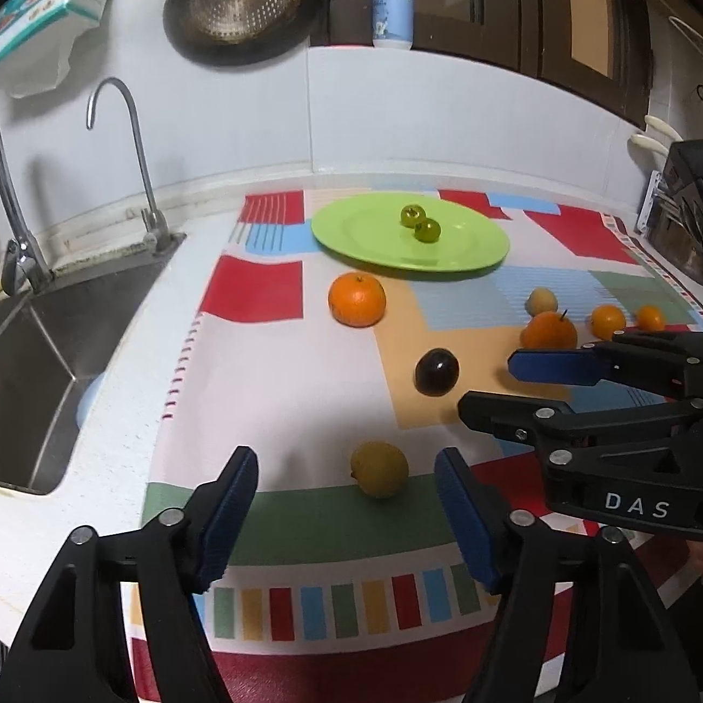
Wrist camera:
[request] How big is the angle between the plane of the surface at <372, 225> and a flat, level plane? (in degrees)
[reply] 4
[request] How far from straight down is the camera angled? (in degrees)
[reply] 47
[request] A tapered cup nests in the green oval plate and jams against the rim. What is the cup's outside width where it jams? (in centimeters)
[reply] 19.3
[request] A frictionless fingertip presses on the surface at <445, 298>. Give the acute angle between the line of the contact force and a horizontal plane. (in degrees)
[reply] 90
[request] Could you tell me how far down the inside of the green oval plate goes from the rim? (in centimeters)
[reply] 1.5
